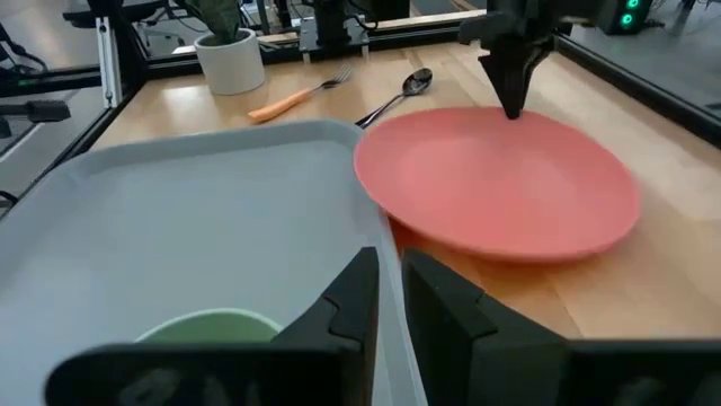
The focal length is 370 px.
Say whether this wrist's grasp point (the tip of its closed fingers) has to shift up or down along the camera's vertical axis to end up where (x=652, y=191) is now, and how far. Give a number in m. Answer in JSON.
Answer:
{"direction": "up", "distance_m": 0.031}

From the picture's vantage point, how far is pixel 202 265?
300 mm

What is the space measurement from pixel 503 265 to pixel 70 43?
3.660 m

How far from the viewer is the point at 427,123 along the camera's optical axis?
1.380 feet

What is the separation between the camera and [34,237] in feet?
1.142

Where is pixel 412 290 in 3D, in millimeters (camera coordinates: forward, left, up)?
(92, -14, -21)

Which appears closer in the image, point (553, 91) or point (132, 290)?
point (132, 290)

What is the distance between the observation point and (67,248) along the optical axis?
333 mm

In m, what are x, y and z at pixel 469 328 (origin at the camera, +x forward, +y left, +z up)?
(0.062, -0.019, -0.021)

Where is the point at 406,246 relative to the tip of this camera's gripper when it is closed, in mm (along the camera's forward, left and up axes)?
(189, -28, -15)

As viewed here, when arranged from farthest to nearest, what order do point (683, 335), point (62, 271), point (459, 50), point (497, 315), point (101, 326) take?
point (459, 50) > point (62, 271) > point (101, 326) > point (683, 335) > point (497, 315)

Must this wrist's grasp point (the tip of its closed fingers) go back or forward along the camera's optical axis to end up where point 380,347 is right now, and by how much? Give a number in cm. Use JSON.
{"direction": "forward", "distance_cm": 11.2}

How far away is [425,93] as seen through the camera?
20.59 inches

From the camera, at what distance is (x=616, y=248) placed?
278 millimetres

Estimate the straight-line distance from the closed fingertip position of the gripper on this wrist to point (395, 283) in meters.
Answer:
0.136

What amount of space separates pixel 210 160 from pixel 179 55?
39.4 centimetres

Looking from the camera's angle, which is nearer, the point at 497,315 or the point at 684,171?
the point at 497,315

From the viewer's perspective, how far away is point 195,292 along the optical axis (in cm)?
27.7

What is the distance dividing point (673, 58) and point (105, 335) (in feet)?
11.870

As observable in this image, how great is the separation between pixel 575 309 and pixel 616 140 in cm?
24.5

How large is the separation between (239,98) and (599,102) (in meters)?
0.500

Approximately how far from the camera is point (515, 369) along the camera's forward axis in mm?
48

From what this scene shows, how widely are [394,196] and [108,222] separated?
11.02 inches

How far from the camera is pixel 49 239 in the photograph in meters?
0.346

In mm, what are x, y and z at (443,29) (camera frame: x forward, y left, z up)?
(689, -159, 329)

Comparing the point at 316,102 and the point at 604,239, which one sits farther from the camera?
the point at 316,102

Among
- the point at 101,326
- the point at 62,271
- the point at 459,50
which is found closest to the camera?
the point at 101,326
